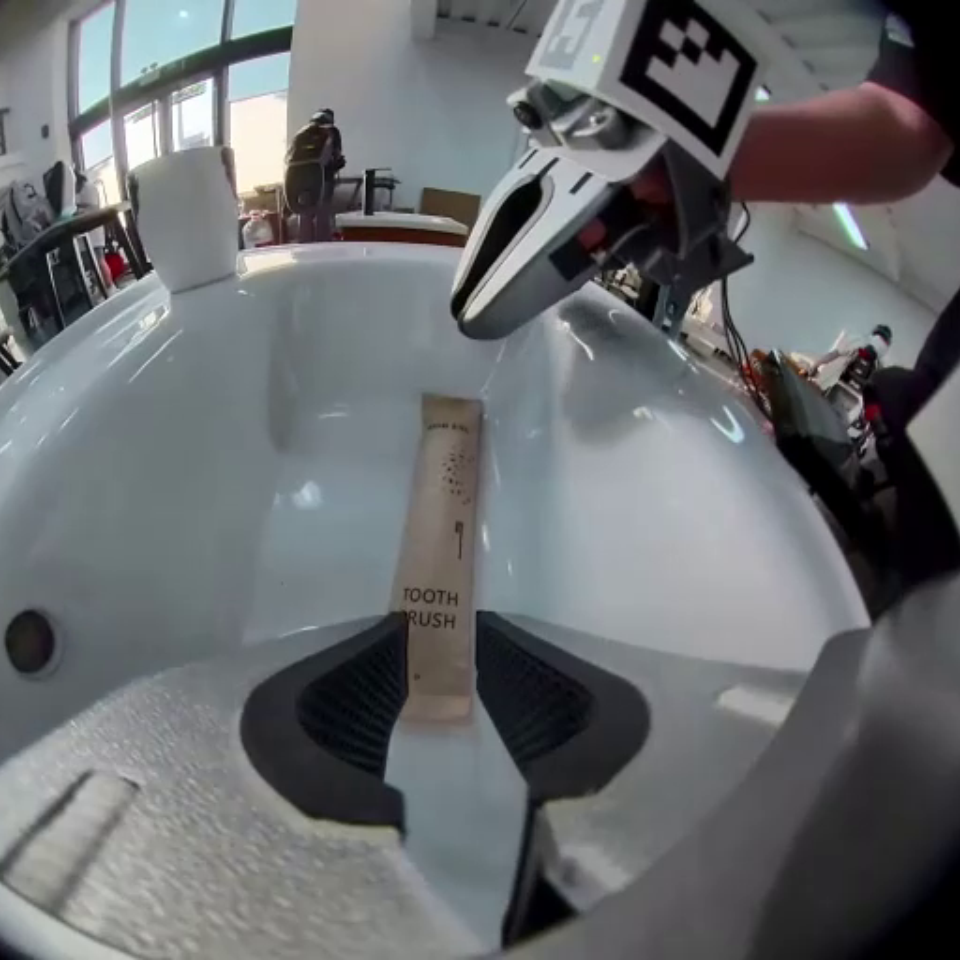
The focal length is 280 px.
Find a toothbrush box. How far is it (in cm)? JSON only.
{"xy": [449, 497], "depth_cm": 17.7}
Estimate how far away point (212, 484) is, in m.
0.14
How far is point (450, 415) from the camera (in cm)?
21.4
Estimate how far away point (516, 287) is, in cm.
12.1
